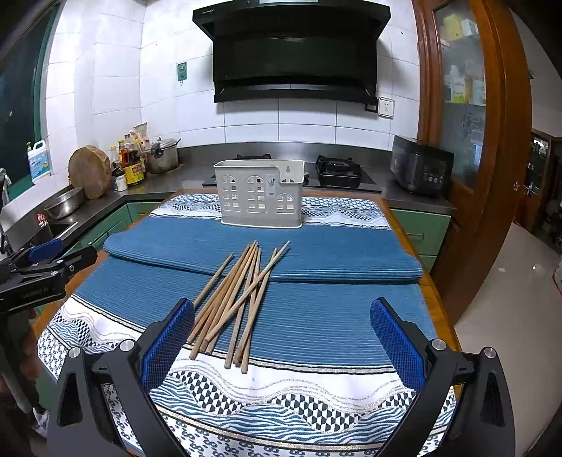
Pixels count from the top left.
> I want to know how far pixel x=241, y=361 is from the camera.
roughly 0.231m
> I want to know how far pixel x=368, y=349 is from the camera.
roughly 0.237m
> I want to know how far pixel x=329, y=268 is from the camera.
roughly 0.355m
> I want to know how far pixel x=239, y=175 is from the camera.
roughly 0.436m
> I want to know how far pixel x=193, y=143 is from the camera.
roughly 1.219m
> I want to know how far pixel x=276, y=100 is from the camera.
roughly 1.043m
